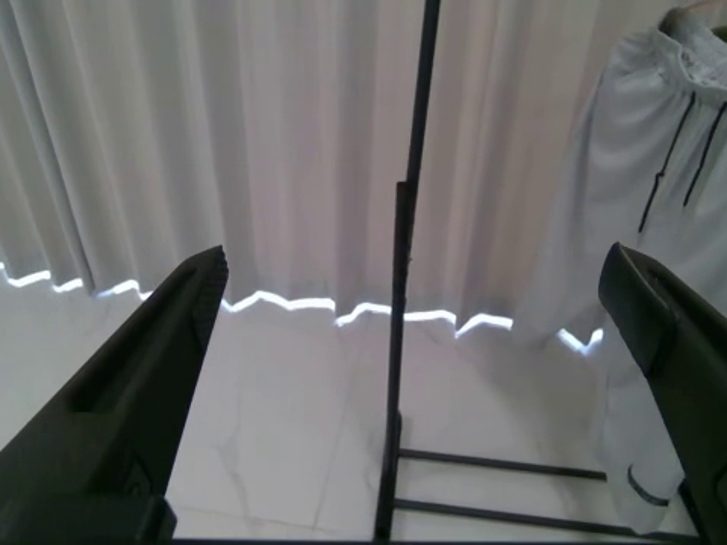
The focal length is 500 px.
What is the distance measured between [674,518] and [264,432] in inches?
39.75

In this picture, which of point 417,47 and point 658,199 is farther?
point 417,47

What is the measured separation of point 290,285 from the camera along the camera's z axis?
1783 mm

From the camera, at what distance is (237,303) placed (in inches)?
70.02

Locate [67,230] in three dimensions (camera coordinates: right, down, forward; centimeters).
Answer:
(-101.0, -14.2, 169.5)

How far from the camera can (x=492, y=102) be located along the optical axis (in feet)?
4.46

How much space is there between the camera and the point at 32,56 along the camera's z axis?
138.9cm

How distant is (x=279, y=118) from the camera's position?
1.45 m

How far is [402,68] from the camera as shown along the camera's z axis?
4.445ft

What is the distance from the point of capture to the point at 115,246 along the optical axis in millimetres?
1746

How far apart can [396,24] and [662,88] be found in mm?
799

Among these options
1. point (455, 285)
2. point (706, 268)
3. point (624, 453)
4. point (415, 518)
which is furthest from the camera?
point (455, 285)

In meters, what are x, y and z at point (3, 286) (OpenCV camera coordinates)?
(-1.329, 0.054, 1.833)

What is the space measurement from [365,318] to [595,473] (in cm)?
84.7

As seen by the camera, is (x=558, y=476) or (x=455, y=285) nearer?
(x=558, y=476)

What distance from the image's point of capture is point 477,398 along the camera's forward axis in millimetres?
1428

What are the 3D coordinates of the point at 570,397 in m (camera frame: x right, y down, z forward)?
(0.614, 0.371, 1.439)

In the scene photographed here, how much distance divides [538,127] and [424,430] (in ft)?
2.95

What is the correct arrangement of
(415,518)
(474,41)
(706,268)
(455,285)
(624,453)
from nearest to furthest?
(706,268), (624,453), (415,518), (474,41), (455,285)

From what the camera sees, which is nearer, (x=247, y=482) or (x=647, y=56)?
(x=647, y=56)

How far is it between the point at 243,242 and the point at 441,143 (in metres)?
0.75

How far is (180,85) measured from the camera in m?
1.42

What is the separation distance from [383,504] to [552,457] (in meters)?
0.47
